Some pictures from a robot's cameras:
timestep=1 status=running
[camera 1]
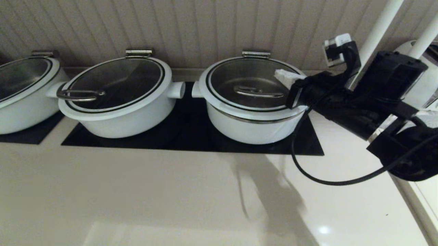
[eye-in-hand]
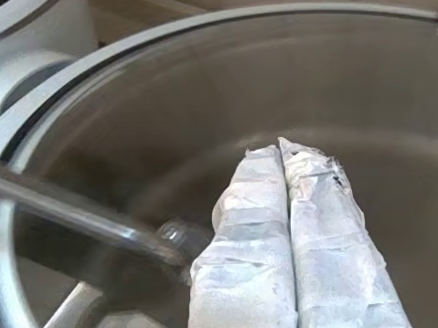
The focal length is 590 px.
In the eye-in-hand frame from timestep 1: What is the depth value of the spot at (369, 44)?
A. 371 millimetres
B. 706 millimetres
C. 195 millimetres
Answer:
A. 371 millimetres
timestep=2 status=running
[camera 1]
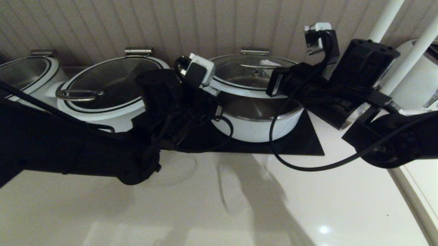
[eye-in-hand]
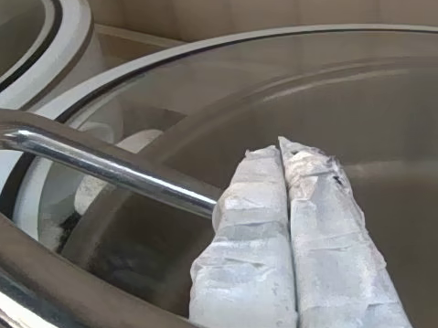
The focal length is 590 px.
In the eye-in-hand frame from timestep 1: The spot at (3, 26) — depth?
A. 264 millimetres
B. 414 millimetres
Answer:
B. 414 millimetres
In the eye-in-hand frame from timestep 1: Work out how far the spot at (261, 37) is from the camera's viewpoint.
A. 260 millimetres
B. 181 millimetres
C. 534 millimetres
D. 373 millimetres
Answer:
D. 373 millimetres
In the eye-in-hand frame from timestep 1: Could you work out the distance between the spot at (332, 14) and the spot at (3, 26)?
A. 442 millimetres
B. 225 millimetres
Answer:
B. 225 millimetres
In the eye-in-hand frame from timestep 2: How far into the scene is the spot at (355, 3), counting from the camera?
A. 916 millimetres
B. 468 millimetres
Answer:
B. 468 millimetres
